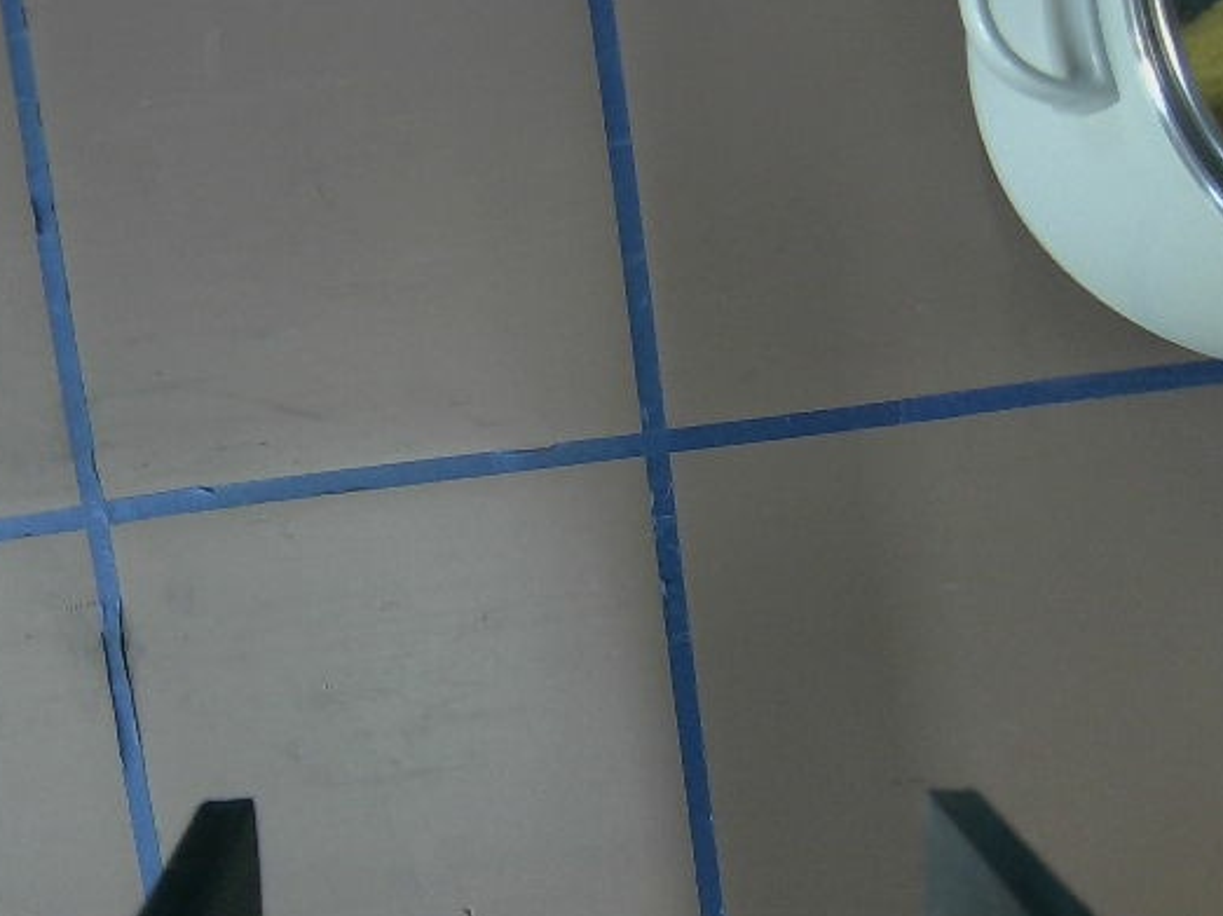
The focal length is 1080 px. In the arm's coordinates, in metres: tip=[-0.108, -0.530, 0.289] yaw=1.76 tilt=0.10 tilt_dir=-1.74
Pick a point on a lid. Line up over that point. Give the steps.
Lid: at (1170, 22)
Where the gripper would land: (592, 520)
Offset right in the picture ≈ 0.152 m
Offset up in the picture ≈ 0.153 m
Picture right, in the arm's axes = (cos(yaw), sin(yaw)) = (cos(1.76), sin(1.76)) = (-0.188, 0.982)
Picture up, in the arm's axes = (-sin(yaw), cos(yaw)) = (-0.982, -0.188)
Move = offset right * picture right + offset up * picture up = 0.152 * (-0.188, 0.982) + 0.153 * (-0.982, -0.188) = (-0.179, 0.120) m
Goal = tip + move = (-0.108, -0.530) + (-0.179, 0.120) = (-0.287, -0.410) m
Length of the move = sqrt((-0.179)^2 + 0.120^2) = 0.216 m
Already lined up (within 0.02 m)? 0.216 >= 0.02, so no
